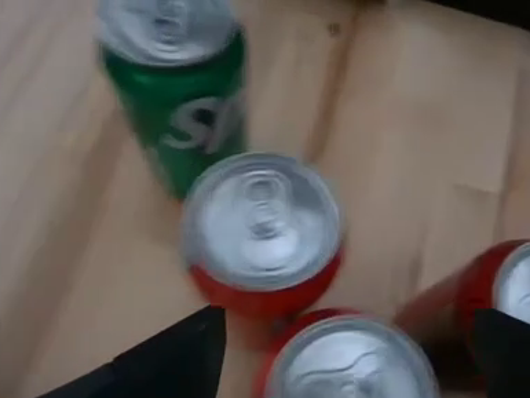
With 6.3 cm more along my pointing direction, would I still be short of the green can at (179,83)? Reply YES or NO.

YES

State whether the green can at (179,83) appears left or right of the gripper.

Left

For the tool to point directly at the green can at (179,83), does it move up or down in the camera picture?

Up

